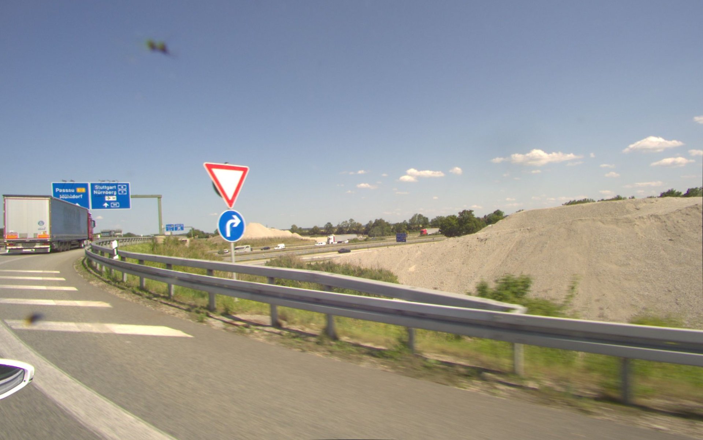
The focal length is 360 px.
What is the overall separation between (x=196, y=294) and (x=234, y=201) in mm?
2409

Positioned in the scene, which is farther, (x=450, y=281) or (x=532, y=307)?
(x=450, y=281)

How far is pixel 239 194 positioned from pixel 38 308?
4635 mm

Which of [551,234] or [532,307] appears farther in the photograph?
[551,234]

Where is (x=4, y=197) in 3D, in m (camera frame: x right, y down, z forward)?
(-23.65, -1.92, 24.46)

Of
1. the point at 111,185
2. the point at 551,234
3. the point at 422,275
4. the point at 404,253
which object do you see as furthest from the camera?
the point at 111,185

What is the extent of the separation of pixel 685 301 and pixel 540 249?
9874 mm

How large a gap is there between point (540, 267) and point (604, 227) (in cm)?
582

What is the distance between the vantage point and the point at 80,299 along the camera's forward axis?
329 inches

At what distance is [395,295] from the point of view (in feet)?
126

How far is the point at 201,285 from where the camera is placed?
718 centimetres

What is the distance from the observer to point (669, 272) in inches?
905

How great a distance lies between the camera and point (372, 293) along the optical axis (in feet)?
128

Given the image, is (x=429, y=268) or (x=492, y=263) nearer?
(x=492, y=263)

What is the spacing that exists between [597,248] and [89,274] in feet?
101

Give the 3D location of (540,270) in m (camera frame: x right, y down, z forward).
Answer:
(14.59, 3.25, 27.80)

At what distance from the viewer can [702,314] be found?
66.4 feet

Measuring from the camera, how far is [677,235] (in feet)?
82.2

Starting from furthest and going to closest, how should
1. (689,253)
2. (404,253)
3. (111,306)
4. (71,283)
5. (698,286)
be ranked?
1. (404,253)
2. (689,253)
3. (698,286)
4. (71,283)
5. (111,306)

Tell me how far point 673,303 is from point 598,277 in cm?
409

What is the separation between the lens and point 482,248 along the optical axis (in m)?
36.4

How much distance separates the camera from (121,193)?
187 ft

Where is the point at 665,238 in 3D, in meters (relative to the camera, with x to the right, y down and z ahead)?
(22.05, 0.81, 25.30)
